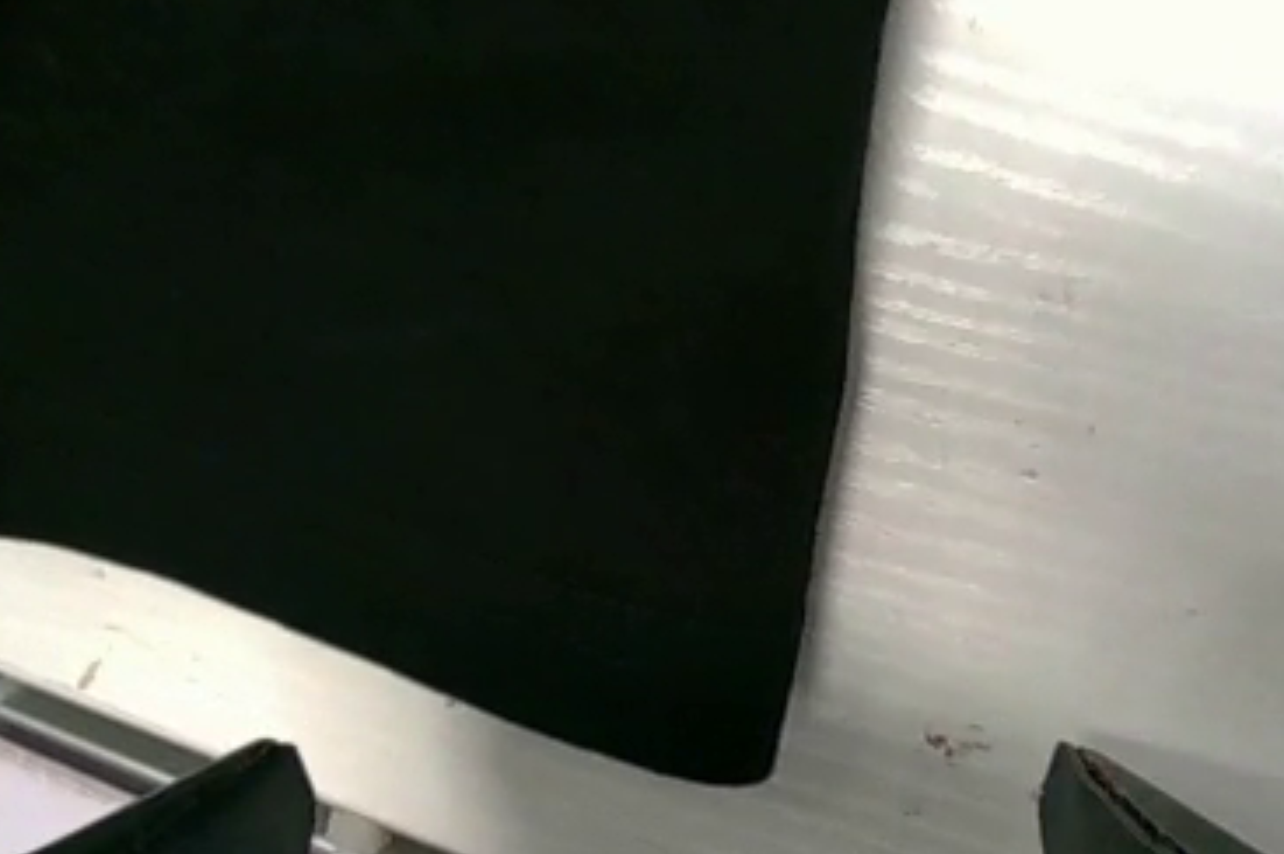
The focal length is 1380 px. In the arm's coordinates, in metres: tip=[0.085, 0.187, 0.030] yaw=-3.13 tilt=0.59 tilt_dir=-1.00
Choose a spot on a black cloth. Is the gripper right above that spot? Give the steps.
Black cloth: pixel (299, 190)
Where the gripper would land: (716, 730)
Error right in the image ≈ -0.049 m
Error up in the image ≈ 0.059 m
Image right, in the arm's axes = (cos(yaw), sin(yaw)) = (cos(-3.13), sin(-3.13)) = (-1.000, -0.012)
Image up, in the arm's axes = (-sin(yaw), cos(yaw)) = (0.012, -1.000)
Move = error right · image right + error up · image up = -0.049 · (-1.000, -0.012) + 0.059 · (0.012, -1.000) = (0.050, -0.058) m
Target = tip + move = (0.085, 0.187) + (0.050, -0.058) = (0.135, 0.129) m
Distance to move = √(0.050² + (-0.058)²) = 0.077 m
Lined up (within 0.02 m)? 0.077 ≥ 0.02, so no
